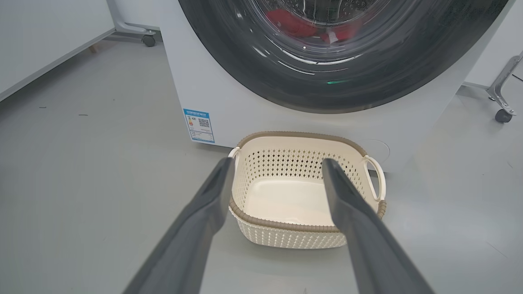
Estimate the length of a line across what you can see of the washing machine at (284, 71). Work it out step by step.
Real size: about 59.6 cm
Endpoints: (171, 71), (469, 71)
Apparent size = 469 - 171 = 298 px
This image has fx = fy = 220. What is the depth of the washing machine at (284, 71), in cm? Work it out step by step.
Distance = focal length * real size / apparent size = 220 * 59.6 / 298 = 44.0 cm
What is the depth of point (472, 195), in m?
0.630
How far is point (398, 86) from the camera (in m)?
0.384
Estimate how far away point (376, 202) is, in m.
0.411
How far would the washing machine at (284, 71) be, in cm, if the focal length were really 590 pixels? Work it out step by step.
Distance = focal length * real size / apparent size = 590 * 59.6 / 298 = 118.0 cm
